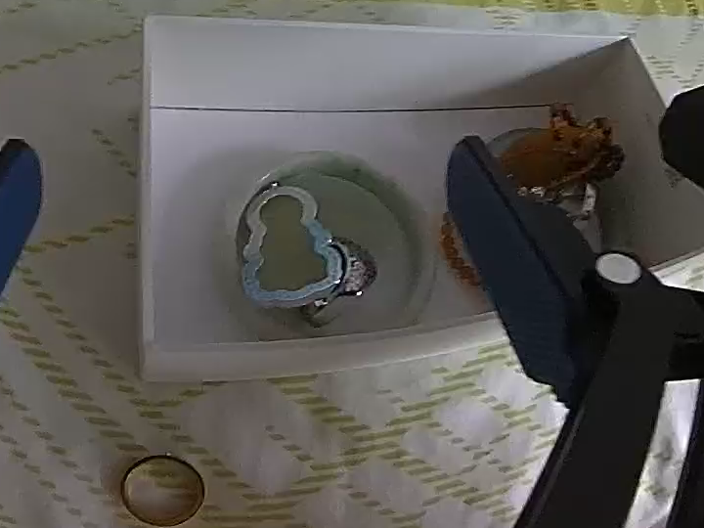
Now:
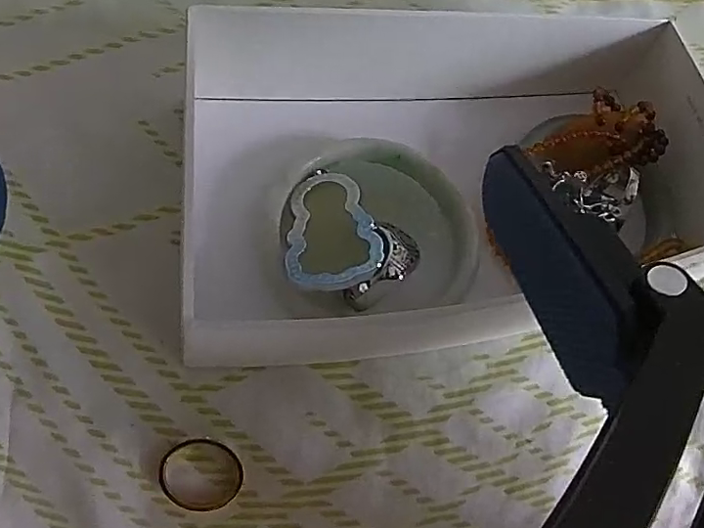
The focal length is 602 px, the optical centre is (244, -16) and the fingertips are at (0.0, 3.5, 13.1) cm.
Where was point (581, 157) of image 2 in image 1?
[538, 172]
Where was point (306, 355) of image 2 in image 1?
[265, 370]
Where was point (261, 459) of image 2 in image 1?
[222, 473]
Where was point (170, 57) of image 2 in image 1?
[124, 63]
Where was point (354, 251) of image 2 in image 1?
[311, 267]
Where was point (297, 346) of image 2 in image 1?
[257, 362]
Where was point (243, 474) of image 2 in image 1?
[204, 488]
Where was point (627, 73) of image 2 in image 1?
[585, 88]
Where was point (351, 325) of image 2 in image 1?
[310, 344]
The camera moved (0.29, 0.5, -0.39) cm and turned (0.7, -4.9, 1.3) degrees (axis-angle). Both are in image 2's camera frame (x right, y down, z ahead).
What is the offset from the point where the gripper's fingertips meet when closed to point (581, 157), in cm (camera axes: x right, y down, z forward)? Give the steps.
In image 1: (538, 172)
Lens distortion: too large to triangulate
Depth by eye ≈ 17.5 cm
Right of the camera ≈ 11.4 cm
Down from the camera ≈ 5.9 cm
From the fingertips = (right, down, depth) - fingertips = (11.4, 5.9, 17.5) - (0.0, 3.5, 13.1) = (11.4, 2.4, 4.4) cm
Would closing now pinch that exact spot? no
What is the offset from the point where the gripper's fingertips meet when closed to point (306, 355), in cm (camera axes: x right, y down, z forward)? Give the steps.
In image 1: (265, 370)
Lens distortion: too large to triangulate
Depth by eye ≈ 13.2 cm
Right of the camera ≈ 1.6 cm
Down from the camera ≈ 9.5 cm
From the fingertips = (right, down, depth) - fingertips = (1.6, 9.5, 13.2) - (0.0, 3.5, 13.1) = (1.6, 6.0, 0.1) cm
Would closing now pinch that exact spot? no
